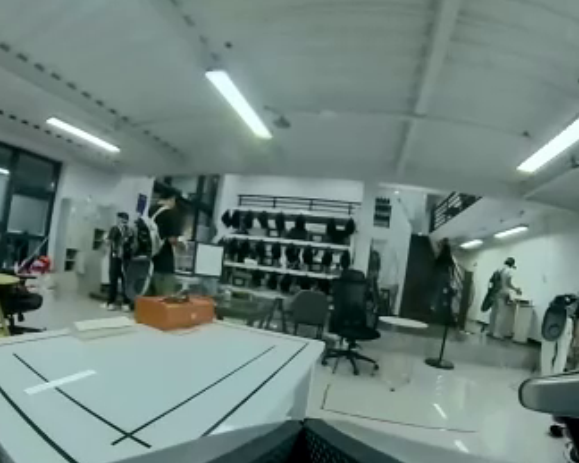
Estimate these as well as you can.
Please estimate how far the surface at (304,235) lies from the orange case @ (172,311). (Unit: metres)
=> 3.15
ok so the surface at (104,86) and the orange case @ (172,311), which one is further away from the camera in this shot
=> surface at (104,86)
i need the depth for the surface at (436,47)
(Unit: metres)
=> 1.71
